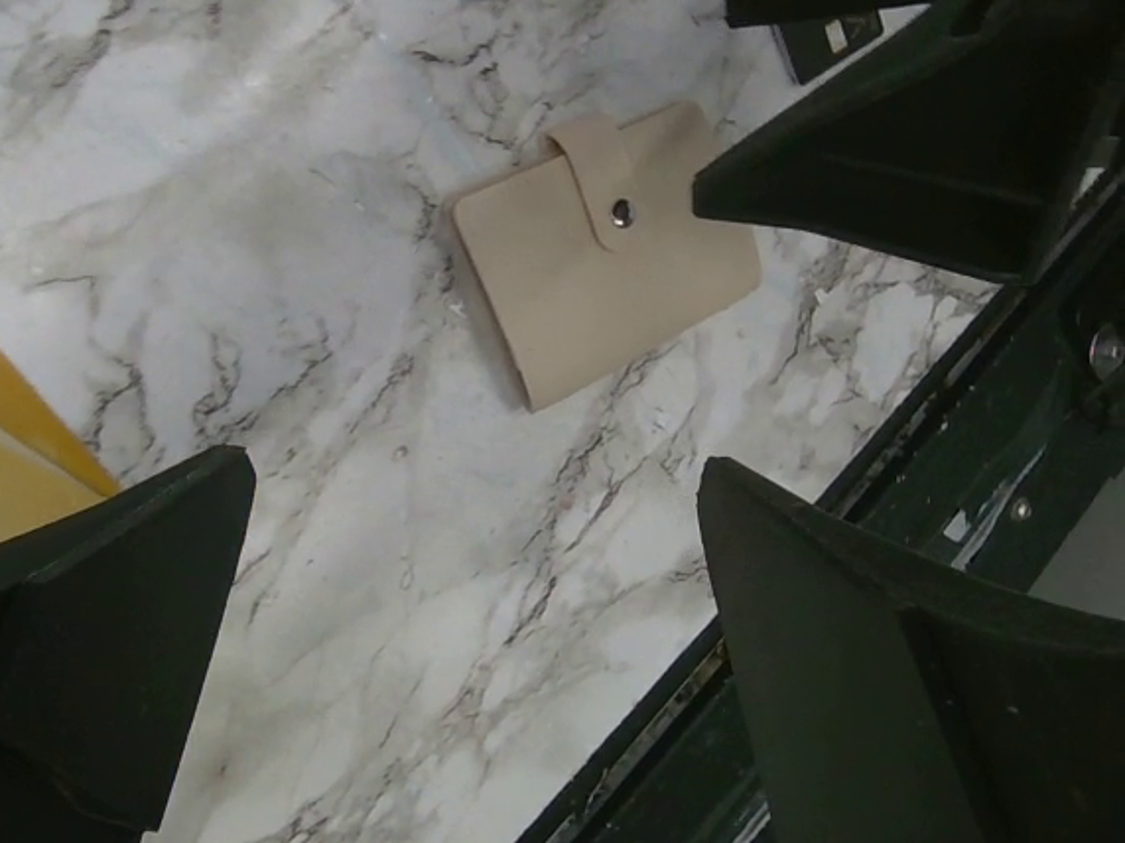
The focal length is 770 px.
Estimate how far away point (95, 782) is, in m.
0.09
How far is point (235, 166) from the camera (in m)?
0.23
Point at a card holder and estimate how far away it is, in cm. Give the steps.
Position in the image: (597, 266)
Edge pixels: (561, 127), (653, 347)
Size in the image = √((653 − 561)² + (347 − 127)²) = 238 px
Actual size ≈ 8.4 cm
Distance from the camera = focal length × actual size ÷ size in the image = 770 × 8.4 ÷ 238 = 27.2 cm
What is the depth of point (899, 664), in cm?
7.3
